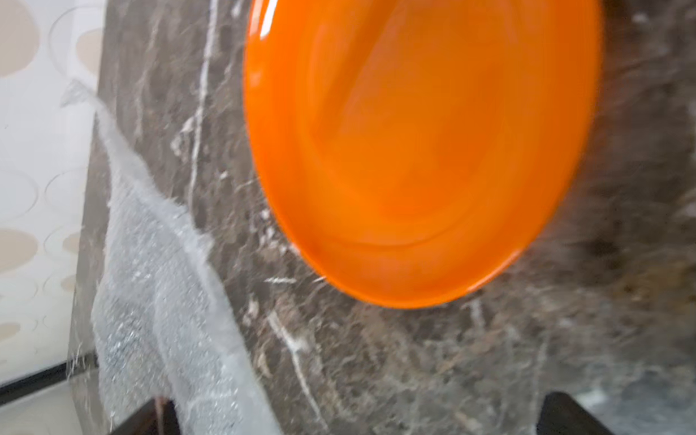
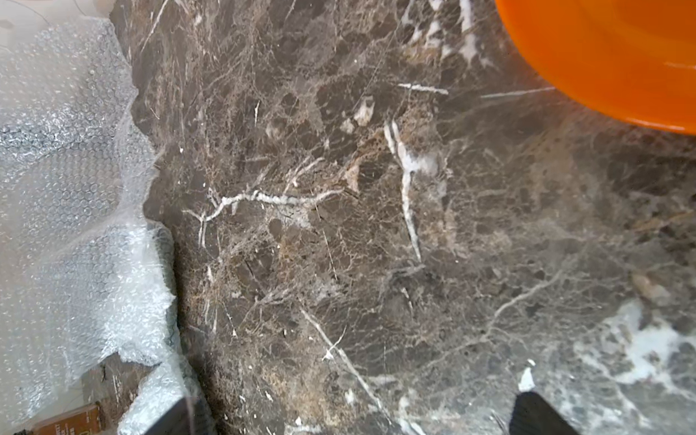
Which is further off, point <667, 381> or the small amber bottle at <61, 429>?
small amber bottle at <61, 429>

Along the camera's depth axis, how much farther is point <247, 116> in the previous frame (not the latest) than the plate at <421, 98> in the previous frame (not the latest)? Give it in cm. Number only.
5.7

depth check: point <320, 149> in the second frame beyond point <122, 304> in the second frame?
No

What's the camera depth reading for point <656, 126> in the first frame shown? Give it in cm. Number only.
9.5

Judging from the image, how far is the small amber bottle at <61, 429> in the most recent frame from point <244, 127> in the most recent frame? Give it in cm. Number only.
61.3

